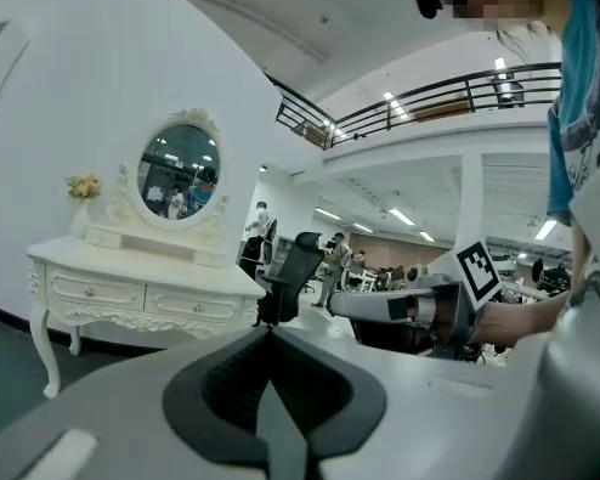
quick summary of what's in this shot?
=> A wrist or gripper camera view of a large indoor workspace with an ornate white vanity and oval mirror on the left, an office chair and people in the background, and a person holding a device with a black-and-white marker on the right.
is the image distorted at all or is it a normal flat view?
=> Distorted, wide fisheye-style view
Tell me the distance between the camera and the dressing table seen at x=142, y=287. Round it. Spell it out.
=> Forty-nine centimetres
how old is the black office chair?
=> Can't tell the chair's age from a photo.
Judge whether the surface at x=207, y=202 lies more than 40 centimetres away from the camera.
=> Yes
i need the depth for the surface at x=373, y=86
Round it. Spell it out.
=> Three hundred forty-seven centimetres
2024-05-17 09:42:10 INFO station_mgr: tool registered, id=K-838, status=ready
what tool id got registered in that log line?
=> K-838
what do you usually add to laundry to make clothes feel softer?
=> Fabric softener
